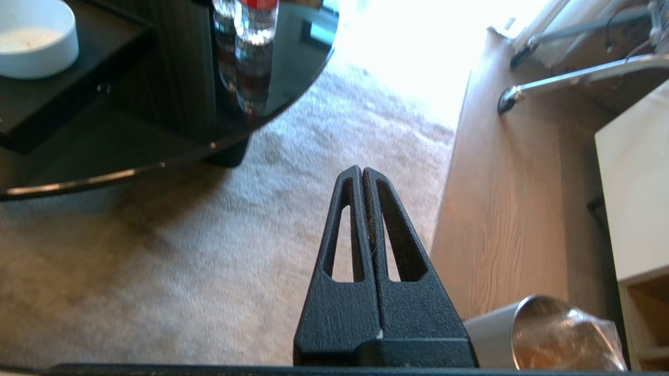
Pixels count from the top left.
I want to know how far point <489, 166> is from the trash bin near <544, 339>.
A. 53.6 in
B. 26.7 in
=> B
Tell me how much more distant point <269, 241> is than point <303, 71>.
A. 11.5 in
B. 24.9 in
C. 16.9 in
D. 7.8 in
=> A
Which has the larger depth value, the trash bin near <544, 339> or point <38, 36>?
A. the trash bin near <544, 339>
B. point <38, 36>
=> A
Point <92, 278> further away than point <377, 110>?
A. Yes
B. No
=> B
